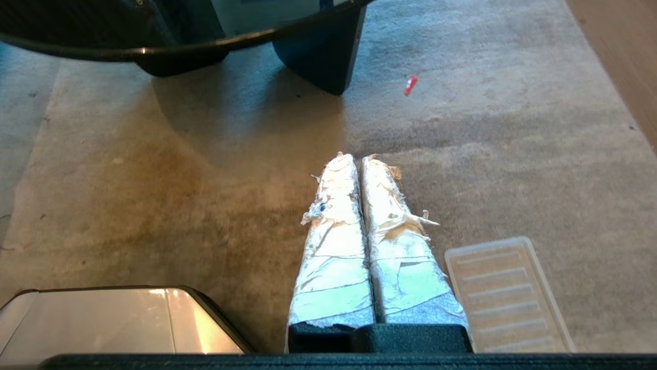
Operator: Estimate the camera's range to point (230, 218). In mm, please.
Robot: About 770 mm.
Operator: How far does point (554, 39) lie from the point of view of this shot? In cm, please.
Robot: I'd estimate 95 cm.
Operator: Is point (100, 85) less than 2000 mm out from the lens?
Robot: yes
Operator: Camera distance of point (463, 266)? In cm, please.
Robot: Approximately 70 cm.
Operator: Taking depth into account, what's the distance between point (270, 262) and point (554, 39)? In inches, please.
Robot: Approximately 39 in.
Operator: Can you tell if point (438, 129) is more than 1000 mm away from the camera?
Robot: no
